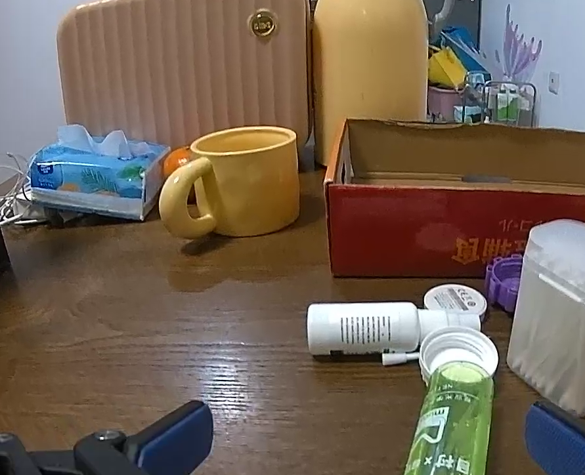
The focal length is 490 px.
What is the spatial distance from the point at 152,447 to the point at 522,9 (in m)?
2.464

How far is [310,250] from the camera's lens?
39.2 centimetres

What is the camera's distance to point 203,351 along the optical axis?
11.17 inches

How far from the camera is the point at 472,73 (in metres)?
2.236

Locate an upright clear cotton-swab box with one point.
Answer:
(576, 313)

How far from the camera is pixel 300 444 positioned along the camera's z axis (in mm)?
214

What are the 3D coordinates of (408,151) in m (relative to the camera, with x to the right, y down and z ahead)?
(0.124, -0.096, 0.520)

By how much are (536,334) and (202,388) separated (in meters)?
0.177

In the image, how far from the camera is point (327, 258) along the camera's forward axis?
377 mm

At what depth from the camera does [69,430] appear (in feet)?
0.749

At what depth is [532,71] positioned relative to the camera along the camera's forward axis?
193.4 cm

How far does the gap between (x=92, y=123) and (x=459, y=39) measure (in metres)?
2.283

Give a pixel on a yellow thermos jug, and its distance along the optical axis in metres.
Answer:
(373, 31), 0.502 metres

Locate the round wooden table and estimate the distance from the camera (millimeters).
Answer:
(123, 346), 294 millimeters

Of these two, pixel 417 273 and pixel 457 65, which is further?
pixel 457 65

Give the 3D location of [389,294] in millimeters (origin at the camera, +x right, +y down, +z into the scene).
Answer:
(65, 39, 325)

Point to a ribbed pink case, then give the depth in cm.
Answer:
(182, 58), 51.7 cm

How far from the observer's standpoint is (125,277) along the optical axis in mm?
374

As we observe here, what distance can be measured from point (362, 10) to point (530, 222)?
0.320 m

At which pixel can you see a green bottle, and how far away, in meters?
[448, 451], 0.165 meters

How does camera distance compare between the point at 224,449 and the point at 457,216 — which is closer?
the point at 224,449

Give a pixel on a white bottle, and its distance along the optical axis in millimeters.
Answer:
(360, 330), 254 millimeters

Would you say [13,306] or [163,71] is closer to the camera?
[13,306]
